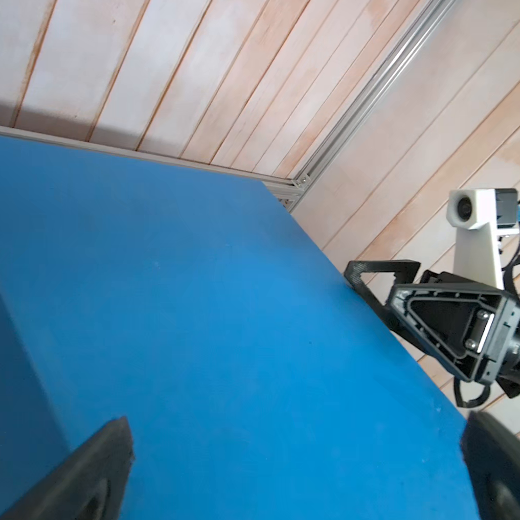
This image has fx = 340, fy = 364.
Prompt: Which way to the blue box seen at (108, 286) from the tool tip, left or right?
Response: Left

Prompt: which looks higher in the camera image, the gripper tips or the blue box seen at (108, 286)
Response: The blue box seen at (108, 286)

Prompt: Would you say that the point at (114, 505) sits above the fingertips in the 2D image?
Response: No

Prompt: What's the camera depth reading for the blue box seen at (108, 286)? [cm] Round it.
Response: 15 centimeters

